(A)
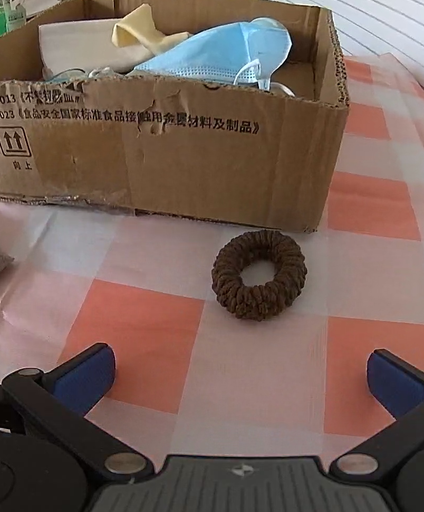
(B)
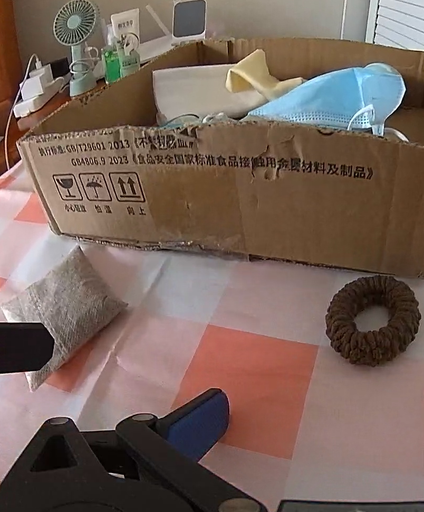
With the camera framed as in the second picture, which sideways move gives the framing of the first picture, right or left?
right
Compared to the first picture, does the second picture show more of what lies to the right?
no
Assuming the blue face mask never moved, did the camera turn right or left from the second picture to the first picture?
right
